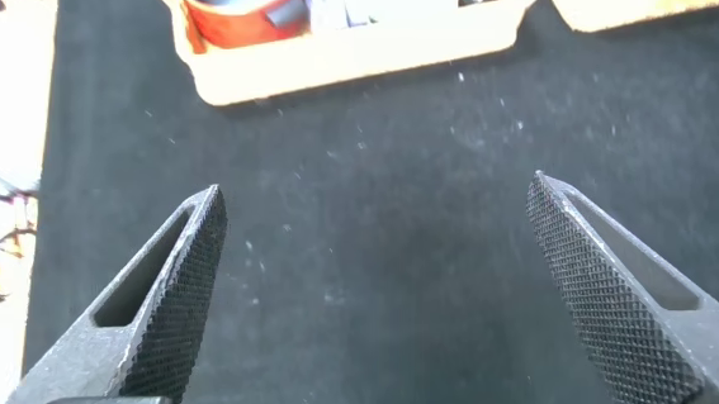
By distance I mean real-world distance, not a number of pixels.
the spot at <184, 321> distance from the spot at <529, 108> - 47 cm
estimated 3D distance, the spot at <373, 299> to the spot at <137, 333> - 31 cm
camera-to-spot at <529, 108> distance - 48 cm
